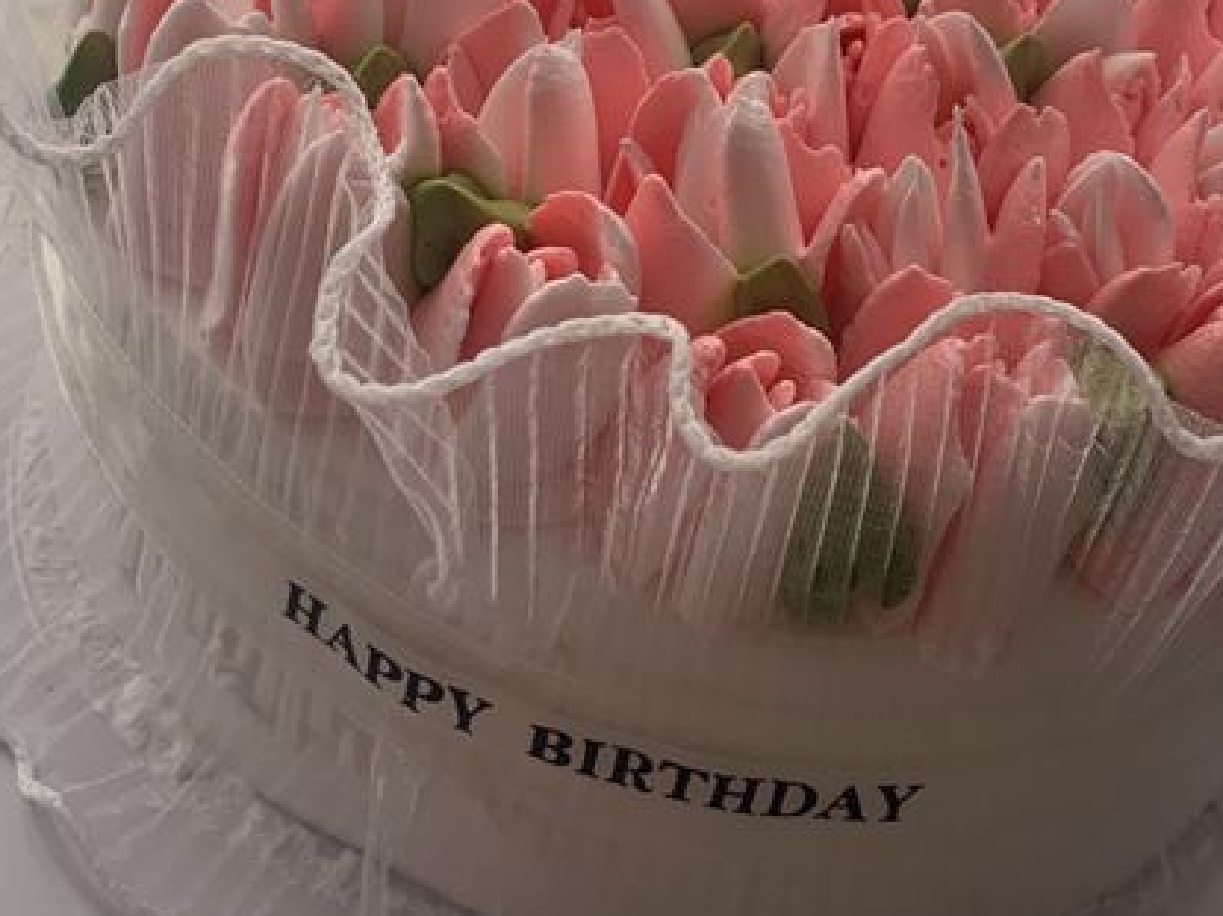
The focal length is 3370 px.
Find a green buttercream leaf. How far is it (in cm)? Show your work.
Position in the image: (847, 537)
Endpoints: (838, 625), (856, 428)
Size in the image = sqrt((856 - 838)**2 + (625 - 428)**2) = 198 px
Physical size ~ 2.1 cm
Distance from the camera = focal length * physical size / size in the image = 3370 * 2.1 / 198 = 35.7 cm
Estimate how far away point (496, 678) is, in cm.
38.8
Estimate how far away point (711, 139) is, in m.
0.376
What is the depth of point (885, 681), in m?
0.376
